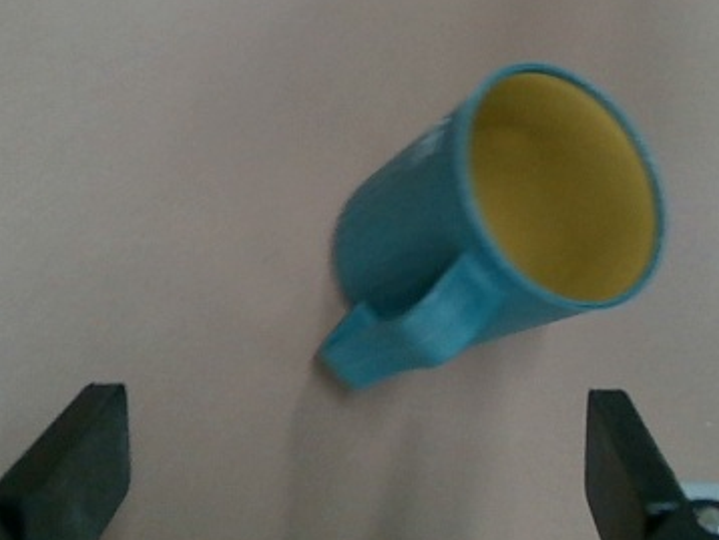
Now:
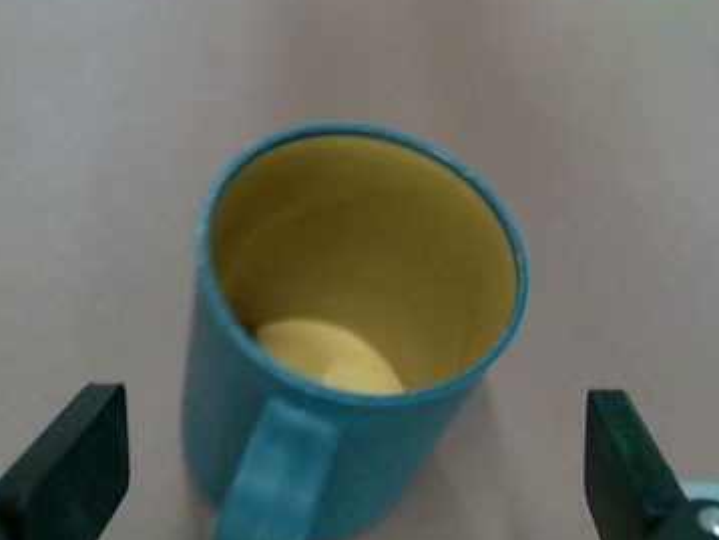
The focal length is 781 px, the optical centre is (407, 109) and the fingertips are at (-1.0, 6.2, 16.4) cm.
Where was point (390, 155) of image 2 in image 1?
[595, 114]
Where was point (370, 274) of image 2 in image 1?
[519, 186]
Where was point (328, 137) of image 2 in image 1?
[561, 80]
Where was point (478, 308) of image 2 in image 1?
[594, 258]
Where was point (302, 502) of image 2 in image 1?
[462, 337]
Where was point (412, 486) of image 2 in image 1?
[473, 353]
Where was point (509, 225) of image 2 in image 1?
[656, 213]
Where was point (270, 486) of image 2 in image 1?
[449, 315]
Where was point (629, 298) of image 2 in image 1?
[675, 291]
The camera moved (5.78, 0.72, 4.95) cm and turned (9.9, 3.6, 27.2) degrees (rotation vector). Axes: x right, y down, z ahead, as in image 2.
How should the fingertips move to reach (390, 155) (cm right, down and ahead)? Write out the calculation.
Match in image 1: (595, 114)
Lens distortion: small
Corrected for the turn = (595, 114) rotated by (-9.9, -3.6, -27.2) degrees = (560, 169)
Shift in x = 560 - 390 = 170 px
Pixels from centre = 560 - 407 = 153 px
Depth = (focal length * move right - pixels from centre * move ahead) / shift = (781 * 5.78 - 153 * 4.95) / 170 = (4514.18 - 757.35) / 170 = 3756.83 / 170 = 22.1 cm
Right of the camera = (x - centre x) * depth / focal length = (390 - 407) * 22.1 / 781 = -0.5 cm
Down from the camera = (y - centre y) * depth / focal length = (155 - 109) * 22.1 / 781 = 1.3 cm
Offset = (right, down, depth) - fingertips = (-0.5, 1.3, 22.1) - (-1.0, 6.2, 16.4) = (0.5, -4.9, 5.7) cm
Between the fingers? no
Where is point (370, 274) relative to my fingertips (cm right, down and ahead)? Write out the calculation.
Match in image 1: (519, 186)
Lens distortion: small
Corrected for the turn = (519, 186) rotated by (-9.9, -3.6, -27.2) degrees = (528, 269)
Shift in x = 528 - 370 = 158 px
Pixels from centre = 528 - 407 = 121 px
Depth = (focal length * move right - pixels from centre * move ahead) / shift = (781 * 5.78 - 121 * 4.95) / 158 = (4514.18 - 598.95) / 158 = 3915.23 / 158 = 24.8 cm
Right of the camera = (x - centre x) * depth / focal length = (370 - 407) * 24.8 / 781 = -1.2 cm
Down from the camera = (y - centre y) * depth / focal length = (274 - 109) * 24.8 / 781 = 5.2 cm
Offset = (right, down, depth) - fingertips = (-1.2, 5.2, 24.8) - (-1.0, 6.2, 16.4) = (-0.2, -1.0, 8.4) cm
Between the fingers? no
